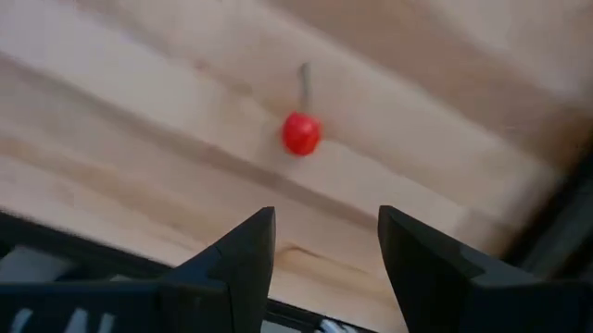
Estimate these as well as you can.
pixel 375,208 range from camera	21 centimetres
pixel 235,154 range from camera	19 centimetres
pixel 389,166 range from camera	20 centimetres
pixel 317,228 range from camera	21 centimetres
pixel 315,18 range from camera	17 centimetres
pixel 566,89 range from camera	20 centimetres
